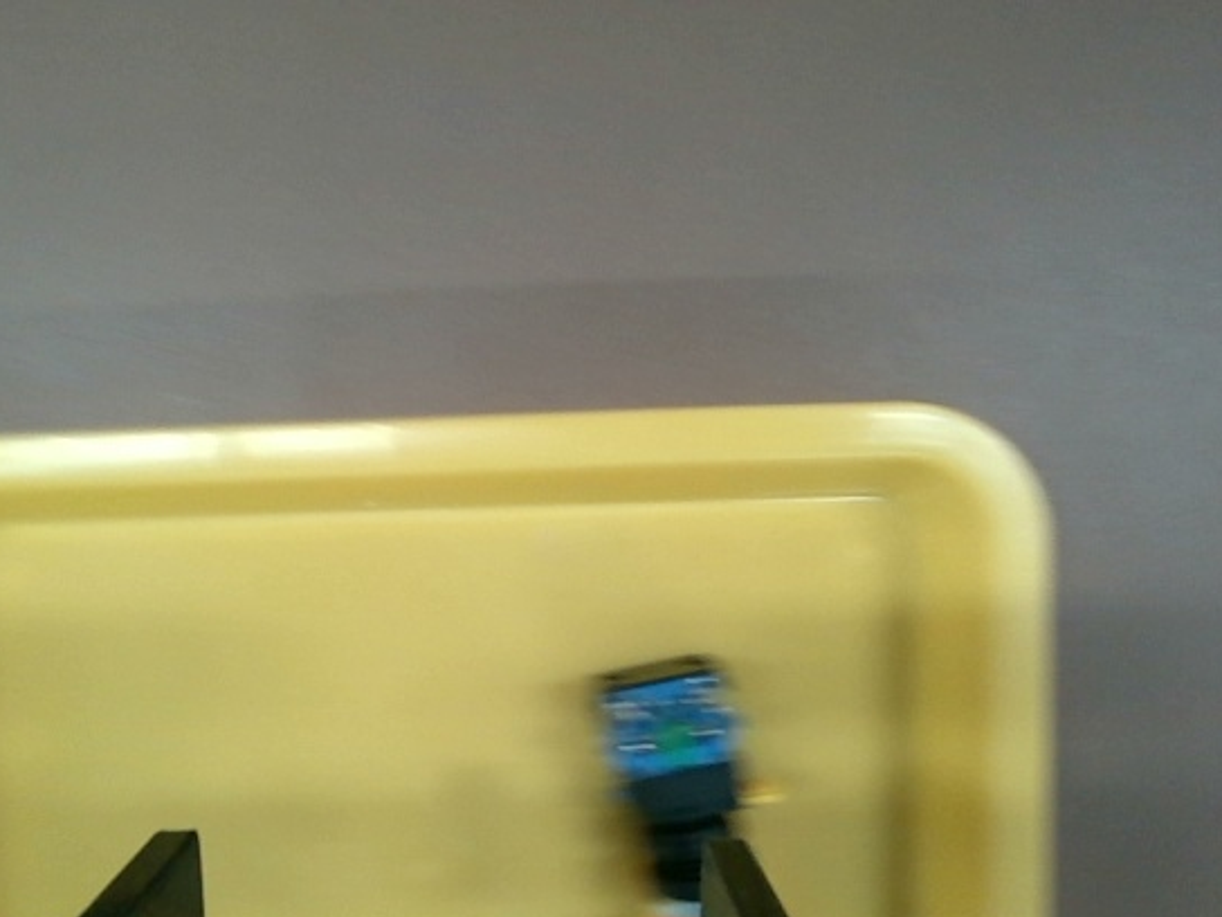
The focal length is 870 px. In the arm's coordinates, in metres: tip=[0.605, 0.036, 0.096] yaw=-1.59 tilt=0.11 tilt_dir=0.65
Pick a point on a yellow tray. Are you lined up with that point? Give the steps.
Yellow tray: at (311, 646)
Spot straight below the gripper: (501, 735)
Offset right in the image ≈ -0.057 m
Offset up in the image ≈ 0.027 m
Image right, in the arm's axes = (cos(yaw), sin(yaw)) = (cos(-1.59), sin(-1.59)) = (-0.019, -1.000)
Image up, in the arm's axes = (-sin(yaw), cos(yaw)) = (1.000, -0.019)
Move = offset right · image right + offset up · image up = -0.057 · (-0.019, -1.000) + 0.027 · (1.000, -0.019) = (0.028, 0.056) m
Goal = tip + move = (0.605, 0.036) + (0.028, 0.056) = (0.633, 0.092) m
Distance to move = √(0.028² + 0.056²) = 0.063 m
Lined up (within 0.02 m)? 0.063 ≥ 0.02, so no
